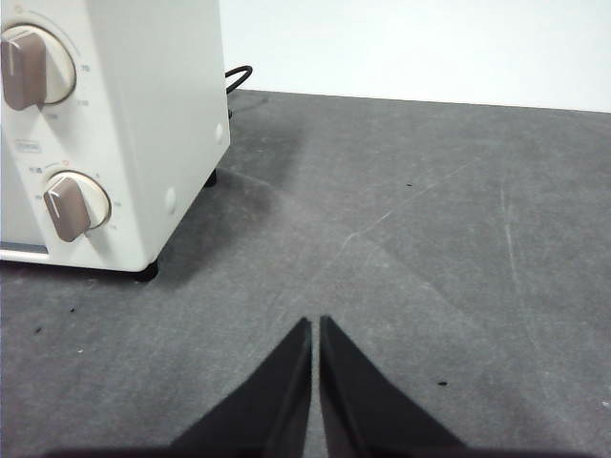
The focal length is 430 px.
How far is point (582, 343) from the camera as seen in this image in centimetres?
27.2

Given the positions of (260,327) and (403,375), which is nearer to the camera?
(403,375)

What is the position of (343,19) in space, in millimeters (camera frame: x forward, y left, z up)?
(607, -42, 292)

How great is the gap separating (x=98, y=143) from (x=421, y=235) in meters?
0.252

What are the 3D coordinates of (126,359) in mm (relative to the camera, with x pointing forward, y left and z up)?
(249, 108, -76)

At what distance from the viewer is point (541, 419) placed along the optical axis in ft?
0.746

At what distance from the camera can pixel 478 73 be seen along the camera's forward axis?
2.056 feet

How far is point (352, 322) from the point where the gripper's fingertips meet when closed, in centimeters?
16.1

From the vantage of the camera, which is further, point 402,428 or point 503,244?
point 503,244

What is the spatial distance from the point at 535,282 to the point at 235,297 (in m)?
0.218

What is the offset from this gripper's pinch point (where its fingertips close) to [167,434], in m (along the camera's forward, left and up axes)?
(0.090, 0.073, -0.073)

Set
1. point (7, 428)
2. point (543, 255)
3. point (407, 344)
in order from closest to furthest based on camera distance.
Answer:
point (7, 428), point (407, 344), point (543, 255)

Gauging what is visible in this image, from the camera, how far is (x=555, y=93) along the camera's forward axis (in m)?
0.626

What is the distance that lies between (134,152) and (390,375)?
0.191 metres

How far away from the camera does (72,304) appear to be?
0.924ft

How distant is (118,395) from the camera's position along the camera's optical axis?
9.04 inches

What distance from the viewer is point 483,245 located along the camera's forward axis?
0.354 metres

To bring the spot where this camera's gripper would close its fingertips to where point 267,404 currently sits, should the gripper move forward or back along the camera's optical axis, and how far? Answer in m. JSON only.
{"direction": "back", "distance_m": 0.046}

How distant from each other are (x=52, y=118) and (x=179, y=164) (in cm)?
9.2

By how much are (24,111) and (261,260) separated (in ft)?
0.574

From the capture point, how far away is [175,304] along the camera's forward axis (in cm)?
28.6

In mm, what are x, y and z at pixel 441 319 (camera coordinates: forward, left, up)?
(284, -84, -60)

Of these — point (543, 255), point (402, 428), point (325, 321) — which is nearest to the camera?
point (402, 428)

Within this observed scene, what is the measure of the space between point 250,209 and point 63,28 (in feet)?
0.706

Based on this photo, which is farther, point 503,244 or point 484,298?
point 503,244

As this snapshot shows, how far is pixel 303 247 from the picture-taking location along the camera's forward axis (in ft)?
1.127

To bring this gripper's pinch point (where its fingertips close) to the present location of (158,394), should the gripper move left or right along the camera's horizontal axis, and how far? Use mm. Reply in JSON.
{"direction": "left", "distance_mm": 84}
